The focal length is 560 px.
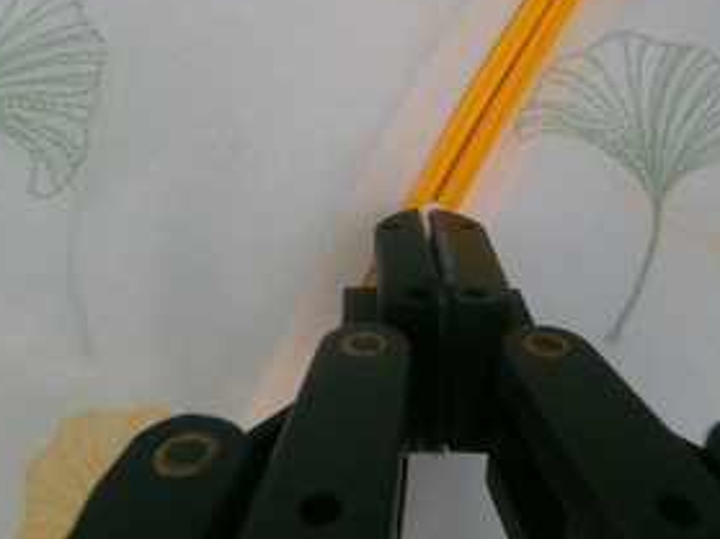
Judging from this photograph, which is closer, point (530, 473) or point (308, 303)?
point (530, 473)

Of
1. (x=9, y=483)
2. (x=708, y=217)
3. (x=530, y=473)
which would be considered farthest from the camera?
(x=708, y=217)

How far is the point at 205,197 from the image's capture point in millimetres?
110

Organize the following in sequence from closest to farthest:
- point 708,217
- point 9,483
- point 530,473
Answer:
point 530,473 → point 9,483 → point 708,217

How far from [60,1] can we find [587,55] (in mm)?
110

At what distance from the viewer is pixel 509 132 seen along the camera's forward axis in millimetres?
118

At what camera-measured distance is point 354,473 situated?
5.0cm

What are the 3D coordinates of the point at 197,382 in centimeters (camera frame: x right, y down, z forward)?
(-3.0, 2.1, 10.5)

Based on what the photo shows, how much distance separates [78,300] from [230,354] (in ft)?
0.096

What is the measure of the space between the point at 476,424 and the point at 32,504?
0.259ft

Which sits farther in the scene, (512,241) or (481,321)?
(512,241)

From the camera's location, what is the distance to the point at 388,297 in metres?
0.076

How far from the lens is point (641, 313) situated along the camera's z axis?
4.53 inches

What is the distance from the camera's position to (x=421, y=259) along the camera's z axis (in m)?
0.086

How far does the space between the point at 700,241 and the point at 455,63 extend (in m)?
0.066

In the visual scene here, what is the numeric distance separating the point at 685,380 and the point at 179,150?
11.3 cm

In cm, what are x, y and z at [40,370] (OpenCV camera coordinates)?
(-5.7, 1.8, 10.3)

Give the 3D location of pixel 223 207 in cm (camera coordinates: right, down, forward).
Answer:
(-2.6, -1.2, 11.0)

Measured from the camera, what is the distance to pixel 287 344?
0.107m

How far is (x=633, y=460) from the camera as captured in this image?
1.94 inches

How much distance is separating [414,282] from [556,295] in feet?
0.155

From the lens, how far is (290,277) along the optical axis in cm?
10.9
